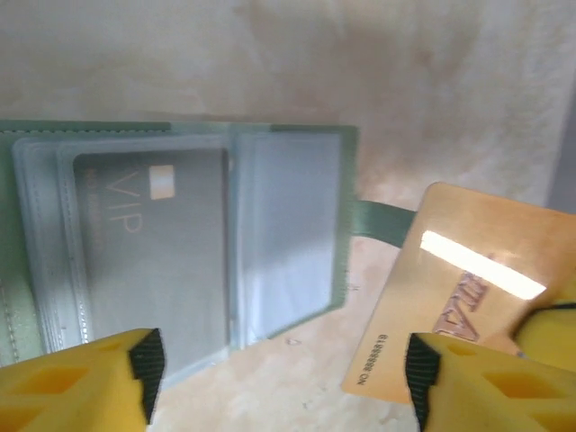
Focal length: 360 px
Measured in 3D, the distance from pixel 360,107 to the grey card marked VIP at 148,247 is 13.2 cm.
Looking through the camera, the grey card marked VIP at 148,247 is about 12.4 cm away.
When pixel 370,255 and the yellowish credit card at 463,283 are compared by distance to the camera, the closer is the yellowish credit card at 463,283.
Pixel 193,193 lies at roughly 13.1 cm from the camera.
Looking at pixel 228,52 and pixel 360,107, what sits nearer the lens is pixel 228,52.
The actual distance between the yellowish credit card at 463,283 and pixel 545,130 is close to 42.2 cm.
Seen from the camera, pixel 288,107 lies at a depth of 15.9 cm.
